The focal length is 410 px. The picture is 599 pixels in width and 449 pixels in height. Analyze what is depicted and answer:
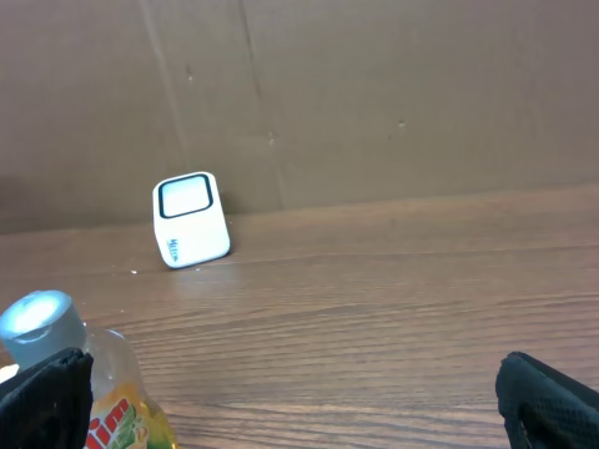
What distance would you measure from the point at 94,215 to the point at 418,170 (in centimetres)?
57.2

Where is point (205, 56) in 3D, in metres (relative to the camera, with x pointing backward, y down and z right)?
(-0.578, -0.240, -0.135)

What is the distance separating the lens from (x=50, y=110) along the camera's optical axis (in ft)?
2.166

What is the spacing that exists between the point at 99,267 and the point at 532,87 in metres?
0.644

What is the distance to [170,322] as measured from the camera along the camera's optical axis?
435 mm

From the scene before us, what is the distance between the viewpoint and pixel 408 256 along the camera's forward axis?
47.4cm

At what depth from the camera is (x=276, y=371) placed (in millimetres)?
347

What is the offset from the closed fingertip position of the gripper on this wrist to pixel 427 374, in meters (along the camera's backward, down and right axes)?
(-0.221, 0.084, 0.100)

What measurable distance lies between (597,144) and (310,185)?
0.405 meters

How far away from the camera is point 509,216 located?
1.707ft

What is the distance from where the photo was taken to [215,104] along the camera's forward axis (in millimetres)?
607

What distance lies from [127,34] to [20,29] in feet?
0.575

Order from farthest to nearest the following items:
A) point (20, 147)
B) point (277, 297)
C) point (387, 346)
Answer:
point (20, 147), point (277, 297), point (387, 346)

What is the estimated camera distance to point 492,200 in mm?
568

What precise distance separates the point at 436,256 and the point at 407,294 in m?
0.080

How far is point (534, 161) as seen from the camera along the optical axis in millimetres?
566

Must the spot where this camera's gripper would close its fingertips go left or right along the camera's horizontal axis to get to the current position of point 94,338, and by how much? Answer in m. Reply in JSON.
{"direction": "left", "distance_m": 0.111}

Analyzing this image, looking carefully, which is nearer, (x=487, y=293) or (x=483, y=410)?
(x=483, y=410)

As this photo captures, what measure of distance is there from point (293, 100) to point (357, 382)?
40.7 centimetres

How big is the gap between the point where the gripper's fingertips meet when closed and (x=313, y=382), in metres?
0.253

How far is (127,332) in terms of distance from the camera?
0.431m

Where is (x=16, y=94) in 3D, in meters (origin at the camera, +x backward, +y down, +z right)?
(-0.658, -0.212, -0.461)

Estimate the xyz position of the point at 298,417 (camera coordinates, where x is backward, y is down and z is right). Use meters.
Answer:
(-0.302, 0.144, 0.000)

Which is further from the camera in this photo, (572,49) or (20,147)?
(20,147)

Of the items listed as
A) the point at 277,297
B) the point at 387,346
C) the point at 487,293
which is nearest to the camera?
the point at 387,346

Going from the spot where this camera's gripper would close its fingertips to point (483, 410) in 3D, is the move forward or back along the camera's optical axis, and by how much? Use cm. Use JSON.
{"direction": "forward", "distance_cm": 18.4}

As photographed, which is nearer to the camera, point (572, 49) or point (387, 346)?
point (387, 346)
